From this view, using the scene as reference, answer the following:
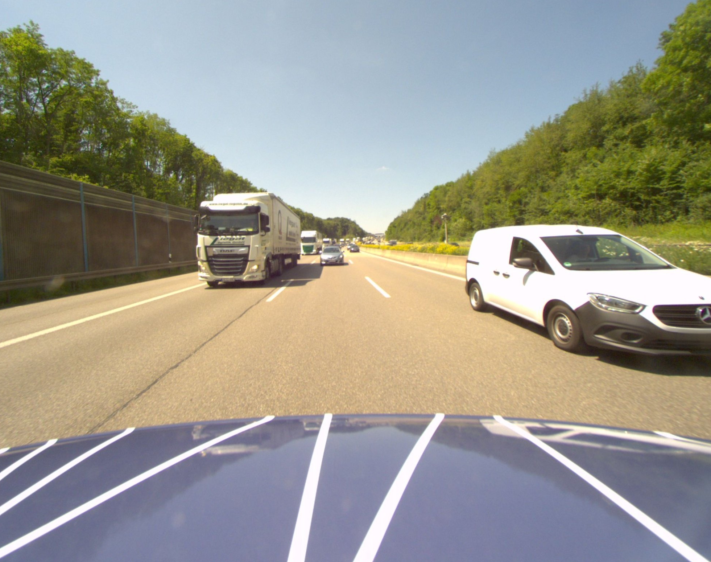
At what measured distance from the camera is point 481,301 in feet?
23.3

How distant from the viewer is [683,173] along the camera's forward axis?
33701 mm

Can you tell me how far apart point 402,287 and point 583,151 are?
189 ft

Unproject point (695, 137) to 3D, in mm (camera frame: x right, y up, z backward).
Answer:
(36225, 15592, -37355)

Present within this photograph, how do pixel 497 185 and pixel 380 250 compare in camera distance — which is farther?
pixel 497 185

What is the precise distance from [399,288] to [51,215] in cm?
1456

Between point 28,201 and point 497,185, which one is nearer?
point 28,201

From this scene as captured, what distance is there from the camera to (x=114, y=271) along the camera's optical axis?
16461 mm

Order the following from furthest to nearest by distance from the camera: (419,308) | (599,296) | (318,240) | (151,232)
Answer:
(318,240) → (151,232) → (419,308) → (599,296)

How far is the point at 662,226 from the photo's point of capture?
32241 millimetres

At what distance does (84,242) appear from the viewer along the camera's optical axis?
14.5 m

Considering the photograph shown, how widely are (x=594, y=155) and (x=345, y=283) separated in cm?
5640

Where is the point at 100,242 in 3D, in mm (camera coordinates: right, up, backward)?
(-12845, 1912, -15434)

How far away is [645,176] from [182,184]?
78.6m

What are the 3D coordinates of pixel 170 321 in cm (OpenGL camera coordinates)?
(-436, -93, -752)

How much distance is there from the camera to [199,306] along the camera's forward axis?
9.56 metres

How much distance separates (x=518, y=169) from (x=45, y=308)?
79.5m

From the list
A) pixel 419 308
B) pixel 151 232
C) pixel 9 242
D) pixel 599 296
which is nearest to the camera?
pixel 599 296

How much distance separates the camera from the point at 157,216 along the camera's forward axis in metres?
20.8

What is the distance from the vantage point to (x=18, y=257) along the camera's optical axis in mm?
11200

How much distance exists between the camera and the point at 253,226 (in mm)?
12986

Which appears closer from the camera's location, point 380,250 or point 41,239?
point 41,239

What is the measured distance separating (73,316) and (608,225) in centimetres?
4894
